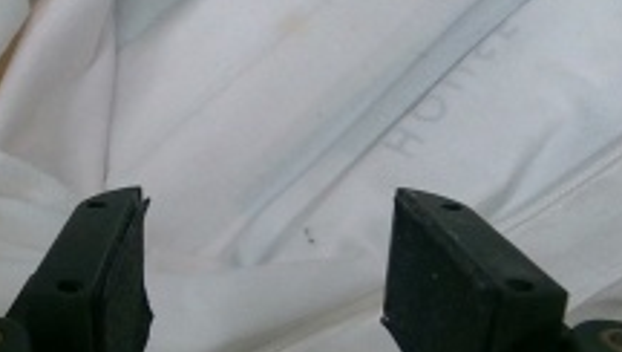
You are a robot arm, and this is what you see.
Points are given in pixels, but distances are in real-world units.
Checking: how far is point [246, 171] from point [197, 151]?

1.7 cm

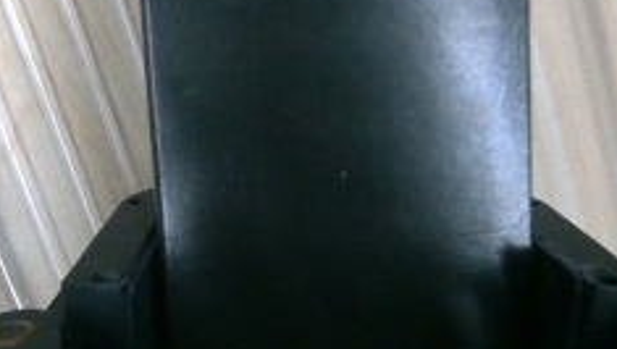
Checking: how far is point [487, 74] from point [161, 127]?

4.1 cm

